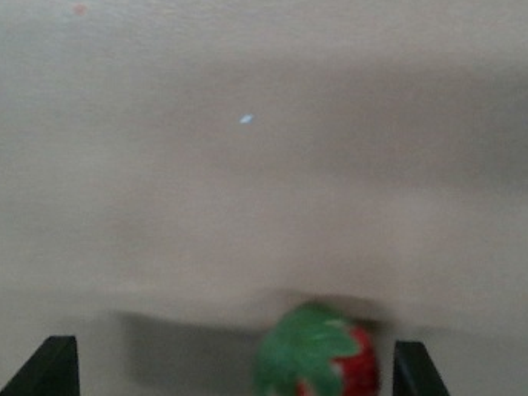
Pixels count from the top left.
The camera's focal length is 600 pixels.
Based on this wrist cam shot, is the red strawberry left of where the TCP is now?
No
